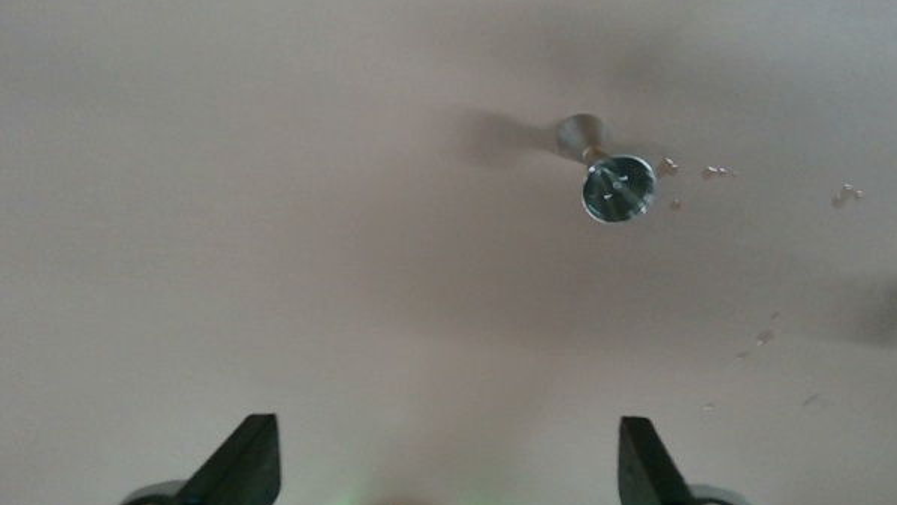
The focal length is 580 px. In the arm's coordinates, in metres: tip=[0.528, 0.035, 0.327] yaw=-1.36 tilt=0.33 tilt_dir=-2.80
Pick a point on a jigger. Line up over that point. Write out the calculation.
Jigger: pixel (618, 187)
Spot straight below the gripper: (451, 142)
Error right in the image ≈ 0.106 m
Error up in the image ≈ -0.002 m
Image right, in the arm's axes = (cos(yaw), sin(yaw)) = (cos(-1.36), sin(-1.36)) = (0.209, -0.978)
Image up, in the arm's axes = (-sin(yaw), cos(yaw)) = (0.978, 0.209)
Move = error right × image right + error up × image up = 0.106 × (0.209, -0.978) + (-0.002) × (0.978, 0.209) = (0.020, -0.104) m
New position = tip + move = (0.528, 0.035) + (0.020, -0.104) = (0.548, -0.069) m
Distance to move = √(0.020² + (-0.104)²) = 0.106 m
Lined up before the move (within 0.02 m)? 0.106 ≥ 0.02, so no
